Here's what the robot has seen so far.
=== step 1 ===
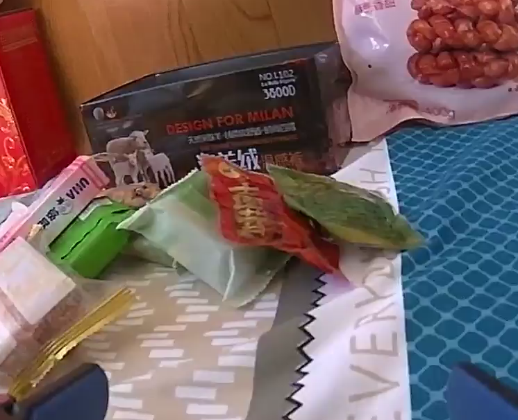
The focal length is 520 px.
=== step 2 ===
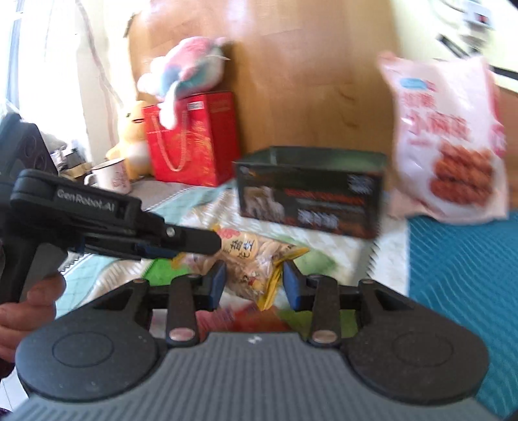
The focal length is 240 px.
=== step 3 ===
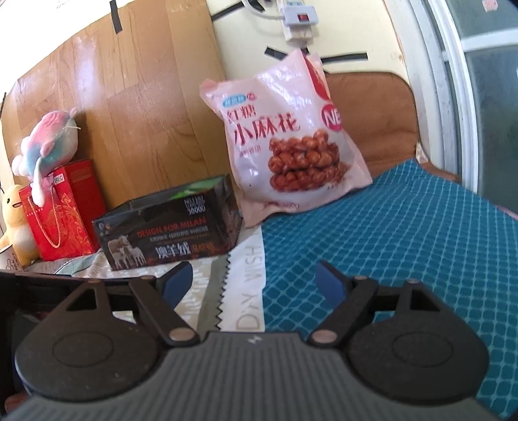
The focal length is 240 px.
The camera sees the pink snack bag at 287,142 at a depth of 31.3 cm.
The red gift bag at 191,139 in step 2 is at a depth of 45.8 cm.
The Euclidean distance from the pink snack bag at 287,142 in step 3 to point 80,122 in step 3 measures 47.8 cm.
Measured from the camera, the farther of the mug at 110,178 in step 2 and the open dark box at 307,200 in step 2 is the mug.
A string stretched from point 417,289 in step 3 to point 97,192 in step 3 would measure 57.5 cm.
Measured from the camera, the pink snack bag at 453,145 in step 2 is 20.2 cm away.
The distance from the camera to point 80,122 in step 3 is 42.6 cm.
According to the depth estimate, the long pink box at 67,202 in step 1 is 30.2 cm from the camera.
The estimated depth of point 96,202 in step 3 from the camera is 44.9 cm.
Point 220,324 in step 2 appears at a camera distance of 15.9 cm.
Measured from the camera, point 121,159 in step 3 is 45.6 cm away.
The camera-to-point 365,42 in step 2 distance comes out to 30.3 cm.
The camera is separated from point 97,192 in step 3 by 46.3 cm.
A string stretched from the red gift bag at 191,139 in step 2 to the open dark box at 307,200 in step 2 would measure 29.7 cm.
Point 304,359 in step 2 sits 4.7 cm from the camera.
